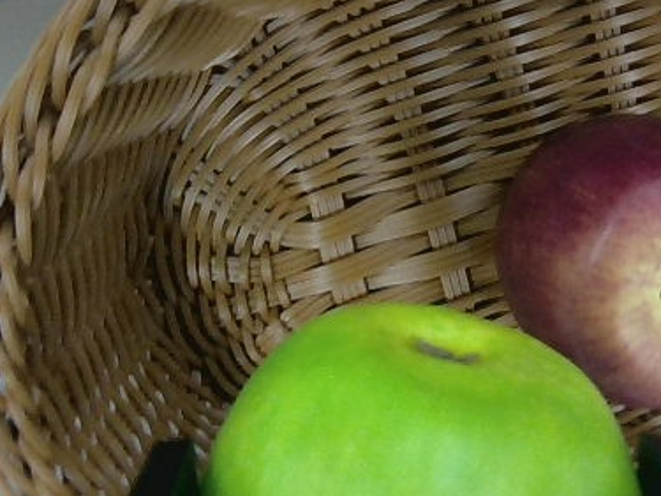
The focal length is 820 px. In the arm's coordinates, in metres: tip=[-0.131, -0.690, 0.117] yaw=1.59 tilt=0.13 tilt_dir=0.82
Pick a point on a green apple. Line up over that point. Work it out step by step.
Green apple: at (420, 468)
Spot straight below the gripper: (412, 463)
Gap right in the image ≈ -0.003 m
Gap up in the image ≈ 0.014 m
Image right, in the arm's axes = (cos(yaw), sin(yaw)) = (cos(1.59), sin(1.59)) = (-0.019, 1.000)
Image up, in the arm's axes = (-sin(yaw), cos(yaw)) = (-1.000, -0.019)
Move = gap right × image right + gap up × image up = -0.003 × (-0.019, 1.000) + 0.014 × (-1.000, -0.019) = (-0.014, -0.003) m
Target = tip + move = (-0.131, -0.690) + (-0.014, -0.003) = (-0.145, -0.693) m
Distance to move = √((-0.014)² + (-0.003)²) = 0.014 m
Already lined up (within 0.02 m)? 0.014 < 0.02, so yes
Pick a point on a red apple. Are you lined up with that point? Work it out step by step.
Red apple: at (658, 256)
Spot straight below the gripper: (412, 463)
Gap right in the image ≈ 0.063 m
Gap up in the image ≈ 0.029 m
Image right, in the arm's axes = (cos(yaw), sin(yaw)) = (cos(1.59), sin(1.59)) = (-0.019, 1.000)
Image up, in the arm's axes = (-sin(yaw), cos(yaw)) = (-1.000, -0.019)
Move = gap right × image right + gap up × image up = 0.063 × (-0.019, 1.000) + 0.029 × (-1.000, -0.019) = (-0.030, 0.062) m
Target = tip + move = (-0.131, -0.690) + (-0.030, 0.062) = (-0.161, -0.628) m
Distance to move = √((-0.030)² + 0.062²) = 0.069 m
Lined up (within 0.02 m)? 0.069 ≥ 0.02, so no
